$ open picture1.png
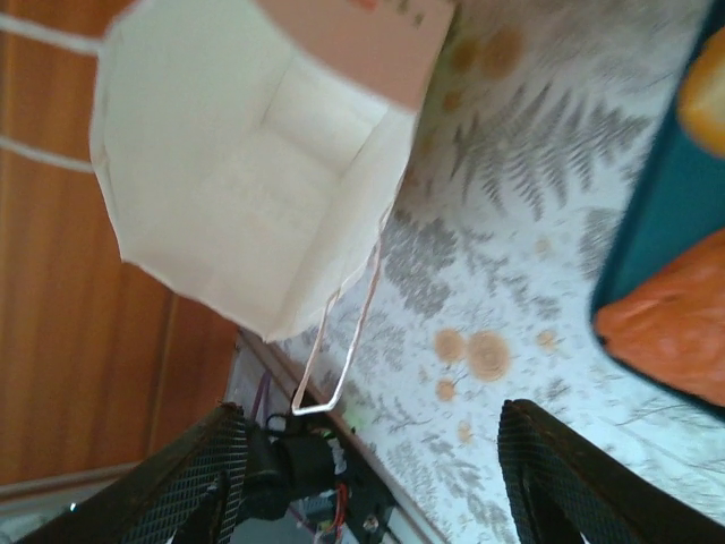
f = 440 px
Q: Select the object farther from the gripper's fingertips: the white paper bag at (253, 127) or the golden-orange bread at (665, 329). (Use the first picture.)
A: The white paper bag
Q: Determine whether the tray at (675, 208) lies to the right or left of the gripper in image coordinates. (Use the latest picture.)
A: Right
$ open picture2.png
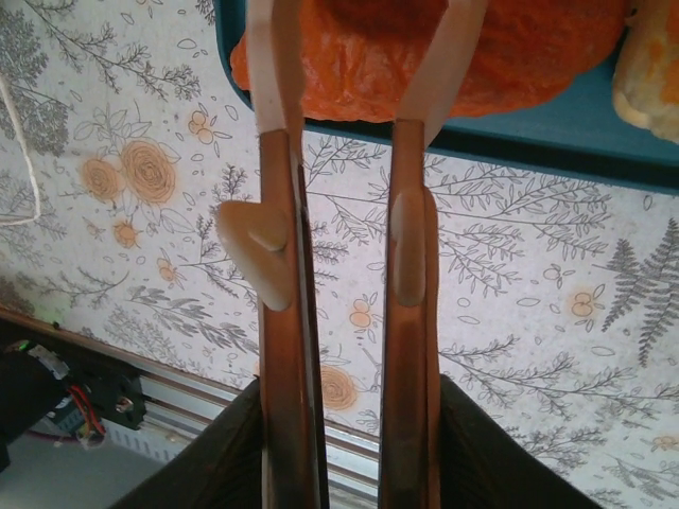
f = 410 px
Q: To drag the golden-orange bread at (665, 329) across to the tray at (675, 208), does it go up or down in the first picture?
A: Up
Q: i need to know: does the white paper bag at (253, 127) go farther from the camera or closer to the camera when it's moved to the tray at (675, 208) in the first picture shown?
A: Closer
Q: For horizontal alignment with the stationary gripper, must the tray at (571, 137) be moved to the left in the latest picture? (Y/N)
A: Y
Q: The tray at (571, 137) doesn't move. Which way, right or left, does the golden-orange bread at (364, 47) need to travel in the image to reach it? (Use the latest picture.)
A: Right
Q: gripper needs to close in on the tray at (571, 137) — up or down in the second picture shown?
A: Up
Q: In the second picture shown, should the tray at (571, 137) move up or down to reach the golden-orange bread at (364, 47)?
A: Up
